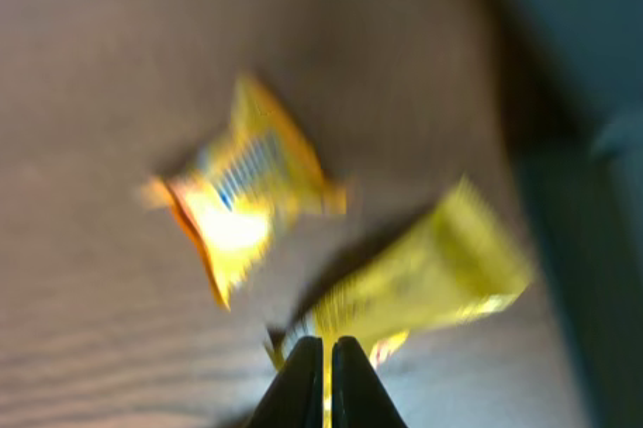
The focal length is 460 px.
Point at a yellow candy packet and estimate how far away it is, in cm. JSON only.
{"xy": [253, 182], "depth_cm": 17.3}
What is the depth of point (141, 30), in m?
0.215
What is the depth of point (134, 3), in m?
0.215
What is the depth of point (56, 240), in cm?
22.0
